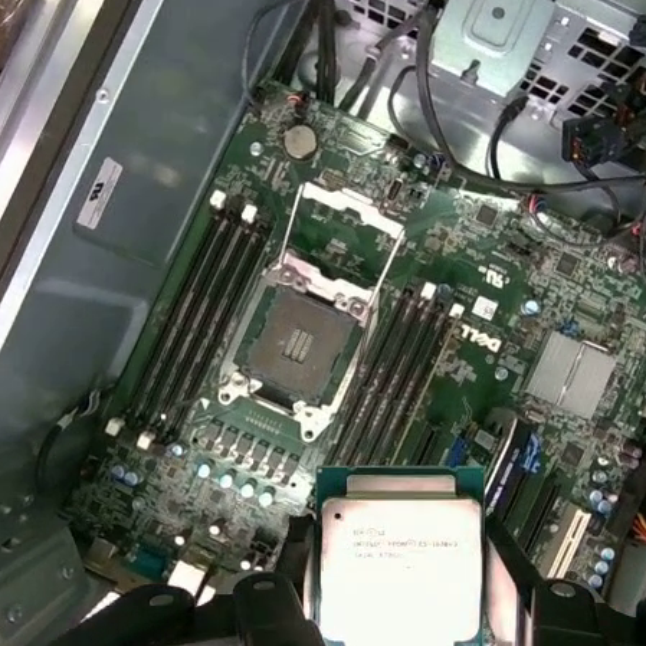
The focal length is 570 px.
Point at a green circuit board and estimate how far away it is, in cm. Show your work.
Location: (527, 307)
Opposite edges: (152, 311), (594, 509)
Apparent span = sqrt((594 - 152)^2 + (509 - 311)^2) = 484 px
Actual span: about 29.8 cm
Depth = focal length * actual span / apparent span = 570 * 29.8 / 484 = 35.1 cm
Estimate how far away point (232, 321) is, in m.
0.349
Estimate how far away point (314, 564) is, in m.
0.145
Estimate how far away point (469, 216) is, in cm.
35.3
